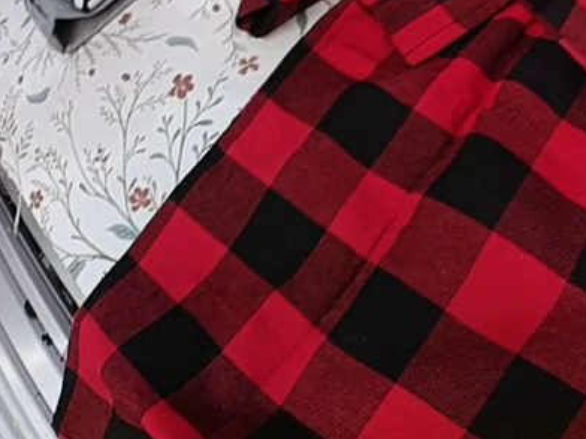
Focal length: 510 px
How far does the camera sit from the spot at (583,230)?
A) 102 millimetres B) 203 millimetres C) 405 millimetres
B)
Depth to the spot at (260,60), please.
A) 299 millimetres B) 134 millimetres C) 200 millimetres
A)
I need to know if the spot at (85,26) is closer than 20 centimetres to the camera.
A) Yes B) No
B)
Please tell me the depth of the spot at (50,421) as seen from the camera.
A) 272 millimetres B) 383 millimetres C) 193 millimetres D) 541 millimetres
A)
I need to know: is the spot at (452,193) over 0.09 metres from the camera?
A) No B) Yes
B)
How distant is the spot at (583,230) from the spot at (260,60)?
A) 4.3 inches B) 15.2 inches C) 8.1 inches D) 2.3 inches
C)
